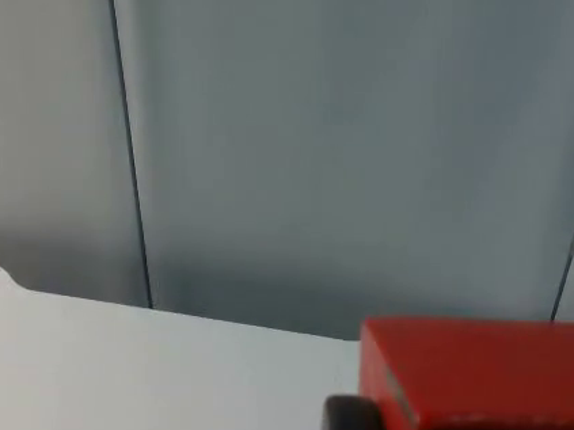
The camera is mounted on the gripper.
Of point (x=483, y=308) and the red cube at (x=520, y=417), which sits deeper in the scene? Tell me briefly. Probably point (x=483, y=308).
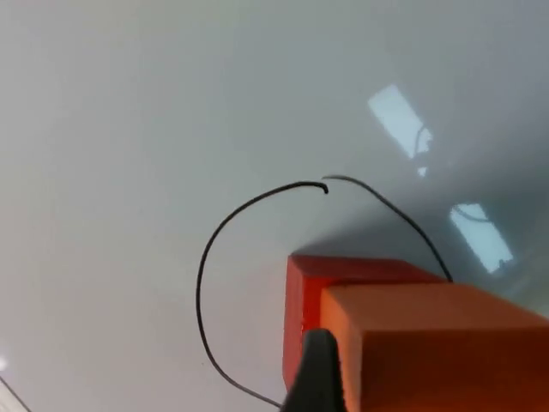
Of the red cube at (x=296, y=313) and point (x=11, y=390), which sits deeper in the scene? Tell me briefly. Probably point (x=11, y=390).
